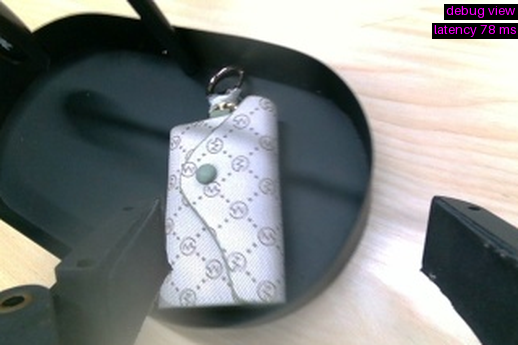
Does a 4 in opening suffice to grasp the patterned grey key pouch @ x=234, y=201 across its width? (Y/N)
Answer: Y
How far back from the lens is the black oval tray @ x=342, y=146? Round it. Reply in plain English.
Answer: Roughly 7 in.
